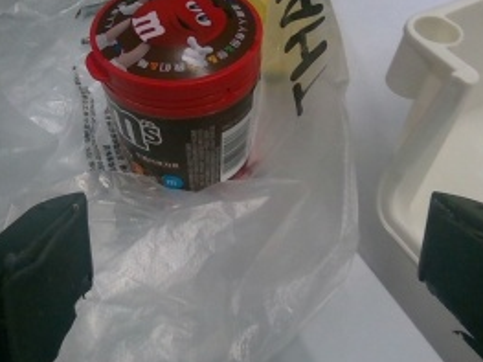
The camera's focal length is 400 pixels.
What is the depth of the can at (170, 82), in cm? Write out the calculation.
Actual size: about 5.8 cm
Opposite edges: (92, 73), (253, 92)
Apparent size = sqrt((253 - 92)^2 + (92 - 73)^2) = 162 px
Distance = focal length * actual size / apparent size = 400 * 5.8 / 162 = 14.3 cm
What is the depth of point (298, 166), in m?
0.171
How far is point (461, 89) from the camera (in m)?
0.124
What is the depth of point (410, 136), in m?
0.143
